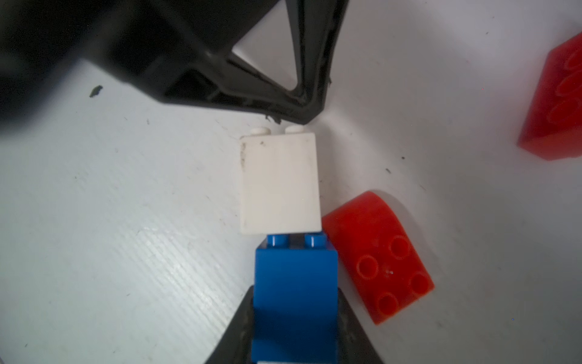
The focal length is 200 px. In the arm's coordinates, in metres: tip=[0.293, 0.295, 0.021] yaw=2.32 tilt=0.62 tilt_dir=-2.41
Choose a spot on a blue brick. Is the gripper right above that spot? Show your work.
Blue brick: pixel (296, 276)
Going straight down, the gripper lands at: (293, 297)
Error right in the picture ~ 0.001 m
Error up in the picture ~ 0.013 m
Picture right, in the arm's axes = (cos(yaw), sin(yaw)) = (cos(2.32), sin(2.32)) = (-0.681, 0.732)
Picture up, in the arm's axes = (-sin(yaw), cos(yaw)) = (-0.732, -0.681)
Move = error right * picture right + error up * picture up = 0.001 * (-0.681, 0.732) + 0.013 * (-0.732, -0.681) = (-0.010, -0.008) m
Goal = tip + move = (0.293, 0.295) + (-0.010, -0.008) = (0.283, 0.287) m
Length of the move = sqrt((-0.010)**2 + (-0.008)**2) = 0.013 m
Lined up (within 0.02 m)? 0.013 < 0.02, so yes
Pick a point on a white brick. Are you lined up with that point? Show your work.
White brick: pixel (279, 182)
Going straight down, the gripper lands at: (293, 297)
Error right in the picture ~ -0.007 m
Error up in the picture ~ 0.049 m
Picture right, in the arm's axes = (cos(yaw), sin(yaw)) = (cos(2.32), sin(2.32)) = (-0.681, 0.732)
Picture up, in the arm's axes = (-sin(yaw), cos(yaw)) = (-0.732, -0.681)
Move = error right * picture right + error up * picture up = -0.007 * (-0.681, 0.732) + 0.049 * (-0.732, -0.681) = (-0.031, -0.038) m
Goal = tip + move = (0.293, 0.295) + (-0.031, -0.038) = (0.262, 0.257) m
Length of the move = sqrt((-0.031)**2 + (-0.038)**2) = 0.049 m
Lined up (within 0.02 m)? 0.049 >= 0.02, so no
